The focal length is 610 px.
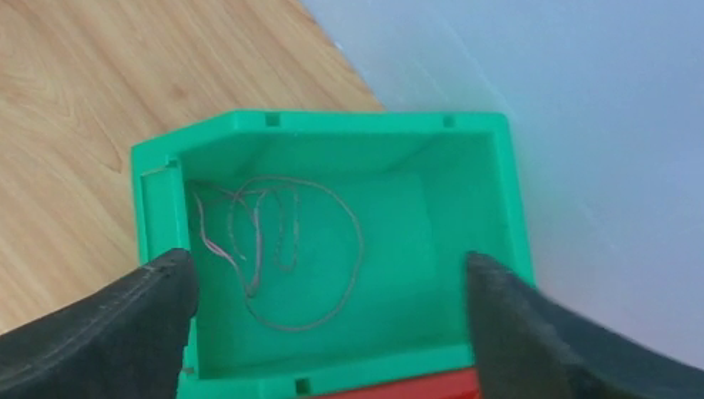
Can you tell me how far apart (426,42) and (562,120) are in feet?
0.268

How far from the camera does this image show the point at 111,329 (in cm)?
9.7

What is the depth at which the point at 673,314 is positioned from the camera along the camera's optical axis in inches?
12.34

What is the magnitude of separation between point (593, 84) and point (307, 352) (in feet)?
0.637

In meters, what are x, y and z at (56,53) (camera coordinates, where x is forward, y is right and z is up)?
(0.311, -0.151, 0.075)

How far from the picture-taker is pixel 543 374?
8.6 cm

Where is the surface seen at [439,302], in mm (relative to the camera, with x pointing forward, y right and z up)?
(361, 52, -61)

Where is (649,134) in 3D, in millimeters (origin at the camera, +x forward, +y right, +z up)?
(258, 126, 28)

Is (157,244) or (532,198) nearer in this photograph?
(157,244)

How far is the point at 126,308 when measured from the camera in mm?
104

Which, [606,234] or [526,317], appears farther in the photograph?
[606,234]

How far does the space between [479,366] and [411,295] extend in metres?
0.227

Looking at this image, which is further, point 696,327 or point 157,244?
point 696,327

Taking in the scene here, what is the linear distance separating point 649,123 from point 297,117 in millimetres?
150

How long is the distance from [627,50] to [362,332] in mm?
196

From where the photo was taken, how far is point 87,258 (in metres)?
0.296

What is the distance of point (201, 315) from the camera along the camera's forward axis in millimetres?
310

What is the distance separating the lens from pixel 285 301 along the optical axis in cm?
32.7

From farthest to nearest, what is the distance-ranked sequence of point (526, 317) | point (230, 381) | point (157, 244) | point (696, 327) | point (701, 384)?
1. point (696, 327)
2. point (157, 244)
3. point (230, 381)
4. point (526, 317)
5. point (701, 384)

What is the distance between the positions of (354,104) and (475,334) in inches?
9.98

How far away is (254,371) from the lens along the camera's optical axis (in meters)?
0.272

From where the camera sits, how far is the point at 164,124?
1.066 feet

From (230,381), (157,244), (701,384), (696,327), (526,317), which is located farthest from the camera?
(696,327)
